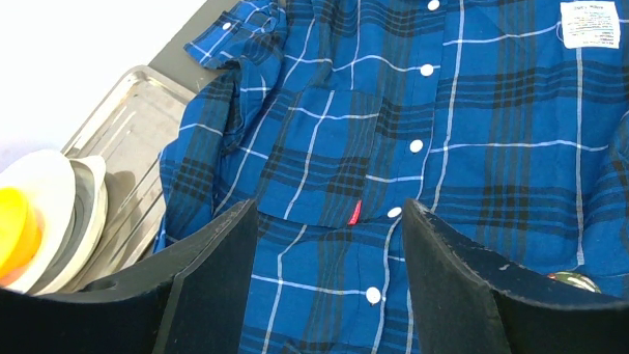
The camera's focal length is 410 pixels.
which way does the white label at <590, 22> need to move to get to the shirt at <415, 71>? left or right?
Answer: left
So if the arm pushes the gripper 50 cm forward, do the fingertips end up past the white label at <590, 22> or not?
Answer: yes
